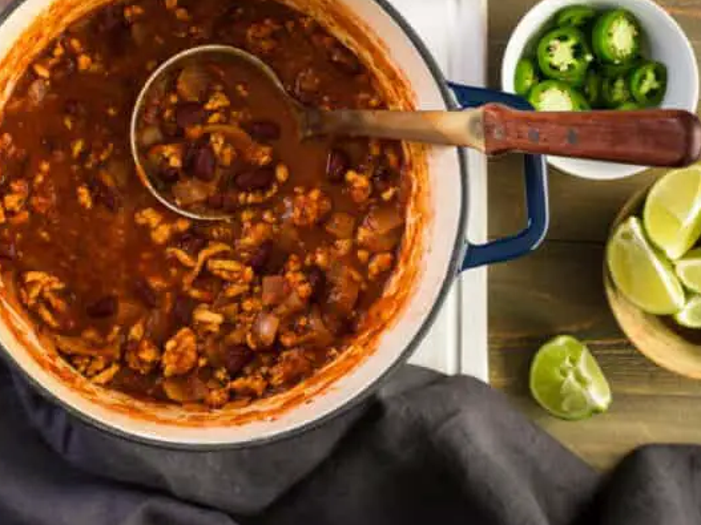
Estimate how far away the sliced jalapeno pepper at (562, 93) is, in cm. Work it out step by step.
Edges: (526, 99), (586, 99)
Actual span: about 3.3 cm
Span in pixels = 586 - 526 = 60 px
Focal length: about 1650 px
Depth = focal length * actual span / span in pixels = 1650 * 3.3 / 60 = 90.8 cm
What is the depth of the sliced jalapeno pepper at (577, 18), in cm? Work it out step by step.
Edges: (554, 14), (594, 18)
Actual span: about 2.2 cm
Span in pixels = sqrt((594 - 554)^2 + (18 - 14)^2) = 40 px
Depth = focal length * actual span / span in pixels = 1650 * 2.2 / 40 = 90.8 cm
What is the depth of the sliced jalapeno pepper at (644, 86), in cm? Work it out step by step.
Edges: (646, 60), (646, 107)
Actual span: about 2.6 cm
Span in pixels = 107 - 60 = 47 px
Depth = focal length * actual span / span in pixels = 1650 * 2.6 / 47 = 91.3 cm
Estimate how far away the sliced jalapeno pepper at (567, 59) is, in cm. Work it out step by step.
Edges: (571, 26), (571, 84)
Actual span: about 3.2 cm
Span in pixels = 84 - 26 = 58 px
Depth = focal length * actual span / span in pixels = 1650 * 3.2 / 58 = 91.0 cm
